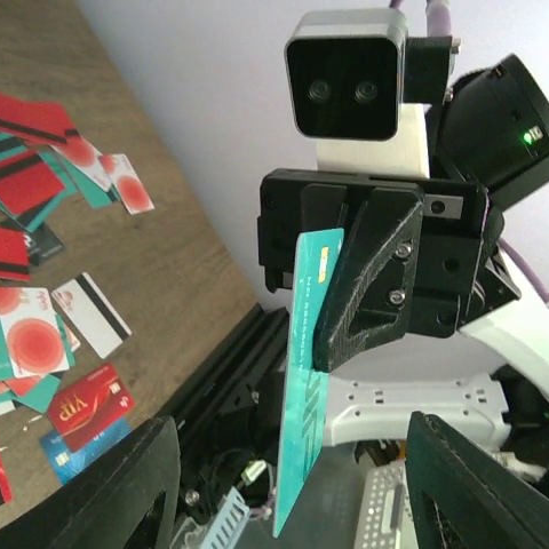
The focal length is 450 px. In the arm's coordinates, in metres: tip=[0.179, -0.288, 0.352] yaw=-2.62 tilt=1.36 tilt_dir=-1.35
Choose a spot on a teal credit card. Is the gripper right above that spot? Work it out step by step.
Teal credit card: pixel (317, 248)
Going straight down, the gripper lands: left of the image
Error right in the image: about -0.002 m
Error up in the image: about 0.053 m
Image right, in the arm's axes = (cos(yaw), sin(yaw)) = (cos(-2.62), sin(-2.62)) = (-0.867, -0.498)
Image up, in the arm's axes = (-sin(yaw), cos(yaw)) = (0.498, -0.867)
Move = error right * image right + error up * image up = -0.002 * (-0.867, -0.498) + 0.053 * (0.498, -0.867) = (0.028, -0.045) m
New position = tip + move = (0.179, -0.288) + (0.028, -0.045) = (0.207, -0.333) m
Length of the move = sqrt(0.028^2 + (-0.045)^2) = 0.053 m
Lined up (within 0.02 m)? 0.053 >= 0.02, so no
